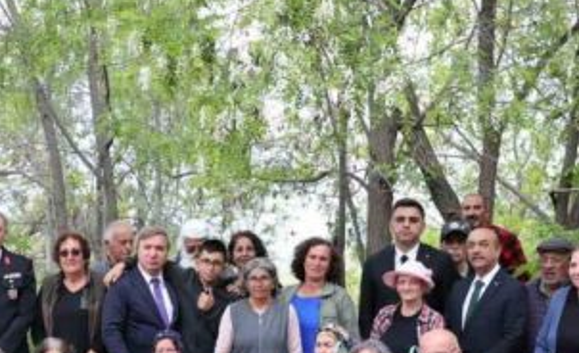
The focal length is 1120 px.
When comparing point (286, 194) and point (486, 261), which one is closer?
point (486, 261)

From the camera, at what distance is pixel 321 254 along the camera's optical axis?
22.7 feet

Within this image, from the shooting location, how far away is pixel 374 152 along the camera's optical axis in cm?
852

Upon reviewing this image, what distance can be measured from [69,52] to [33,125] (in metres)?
8.13

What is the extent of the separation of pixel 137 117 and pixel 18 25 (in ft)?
4.38

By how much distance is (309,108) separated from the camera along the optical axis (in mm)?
7551

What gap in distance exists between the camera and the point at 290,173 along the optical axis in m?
8.41

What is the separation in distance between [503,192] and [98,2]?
5300 millimetres

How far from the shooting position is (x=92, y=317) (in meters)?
7.13

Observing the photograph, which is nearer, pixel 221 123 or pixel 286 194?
pixel 221 123

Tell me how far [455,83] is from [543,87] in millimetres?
758

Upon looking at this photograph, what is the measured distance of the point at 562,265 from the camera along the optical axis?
6.79 metres

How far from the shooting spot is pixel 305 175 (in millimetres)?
8512

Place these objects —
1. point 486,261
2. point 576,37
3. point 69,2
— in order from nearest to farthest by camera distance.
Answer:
point 486,261 < point 576,37 < point 69,2

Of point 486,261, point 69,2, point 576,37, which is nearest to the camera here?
point 486,261

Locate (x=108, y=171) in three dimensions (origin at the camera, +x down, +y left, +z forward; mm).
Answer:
(-57, 1885, 11613)

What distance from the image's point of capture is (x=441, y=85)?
24.8 ft

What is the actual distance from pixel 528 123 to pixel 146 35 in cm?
265

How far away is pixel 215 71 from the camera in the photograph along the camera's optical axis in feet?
25.0

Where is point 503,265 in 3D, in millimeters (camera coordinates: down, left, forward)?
(579, -1363, 7395)

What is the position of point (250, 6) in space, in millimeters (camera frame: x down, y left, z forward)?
(-1071, 256, 7232)

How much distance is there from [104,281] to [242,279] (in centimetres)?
91

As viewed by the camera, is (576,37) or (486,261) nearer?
(486,261)
